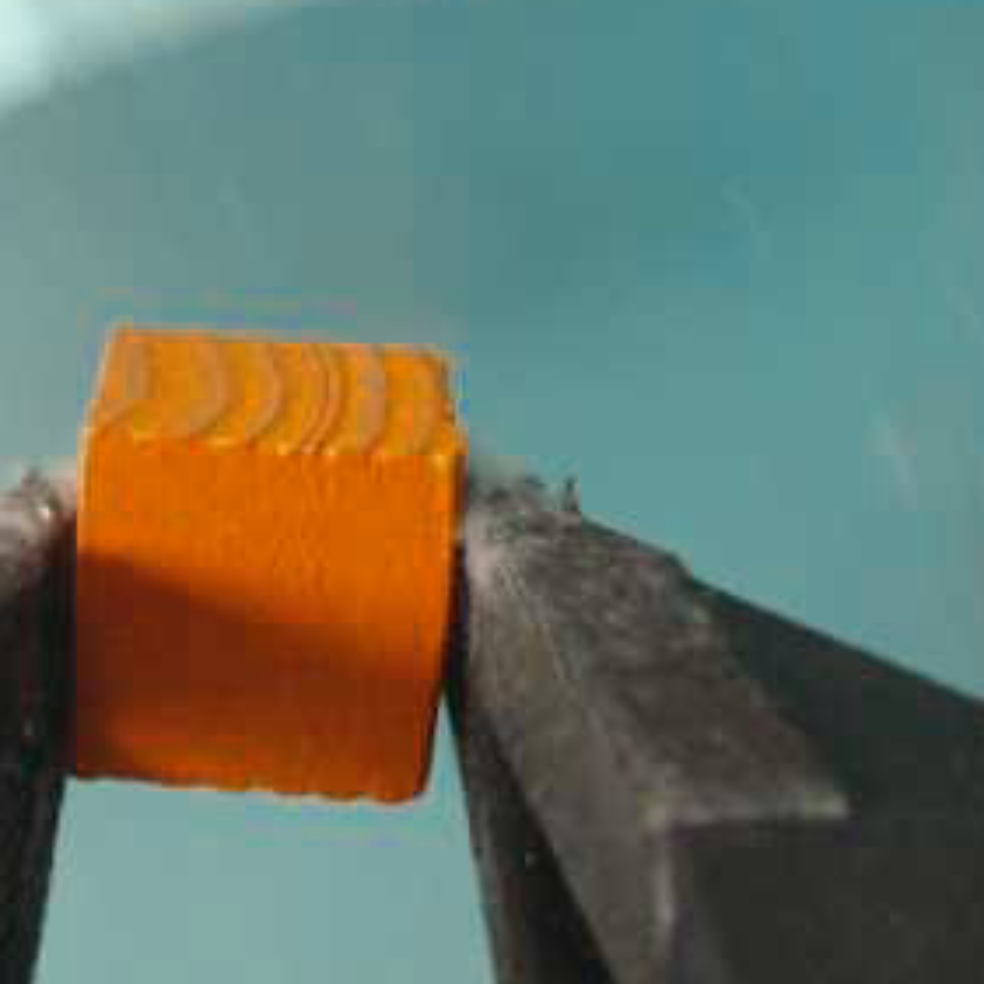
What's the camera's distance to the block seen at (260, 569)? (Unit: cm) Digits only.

13.4

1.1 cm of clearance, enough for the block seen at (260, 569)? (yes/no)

No.

